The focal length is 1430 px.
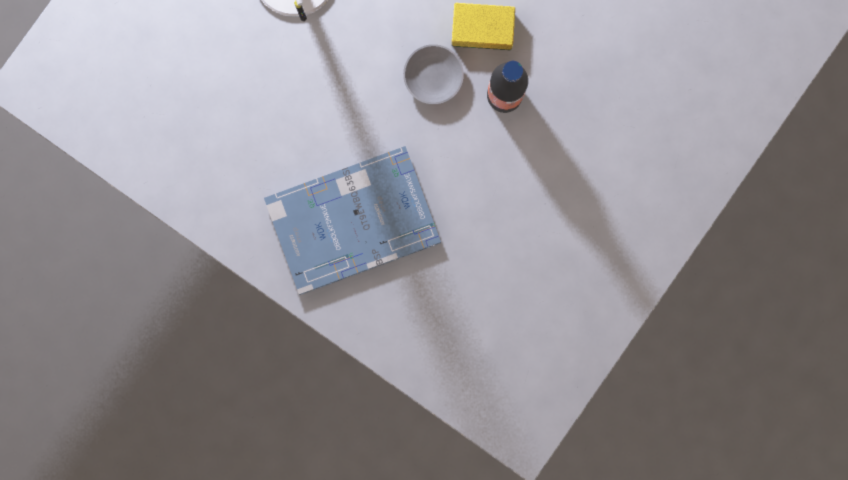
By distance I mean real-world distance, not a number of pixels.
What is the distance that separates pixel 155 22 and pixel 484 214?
2.095ft

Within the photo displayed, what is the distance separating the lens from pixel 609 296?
2.362 m

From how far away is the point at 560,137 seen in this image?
237.8cm

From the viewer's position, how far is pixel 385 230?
2349mm

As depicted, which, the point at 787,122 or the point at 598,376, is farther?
the point at 787,122

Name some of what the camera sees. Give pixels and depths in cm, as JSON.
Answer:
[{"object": "bowl", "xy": [433, 74], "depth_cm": 238.1}, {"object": "bottle", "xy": [507, 87], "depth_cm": 220.8}]

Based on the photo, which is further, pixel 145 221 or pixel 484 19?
pixel 145 221

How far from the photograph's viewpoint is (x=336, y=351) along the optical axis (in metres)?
3.078

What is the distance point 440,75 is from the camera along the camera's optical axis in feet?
7.811

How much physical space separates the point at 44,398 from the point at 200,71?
1029 millimetres

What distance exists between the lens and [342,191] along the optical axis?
235.3 centimetres

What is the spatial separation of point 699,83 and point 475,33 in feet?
1.264

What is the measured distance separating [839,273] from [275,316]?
122.3 cm

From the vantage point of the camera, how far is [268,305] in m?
3.084

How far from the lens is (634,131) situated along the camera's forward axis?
2378 millimetres

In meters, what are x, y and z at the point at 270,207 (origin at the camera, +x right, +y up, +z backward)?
(-0.253, 0.054, -2.352)

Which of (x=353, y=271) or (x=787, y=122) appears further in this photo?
(x=787, y=122)

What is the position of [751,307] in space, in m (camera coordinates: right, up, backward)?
(0.708, -0.146, -3.081)
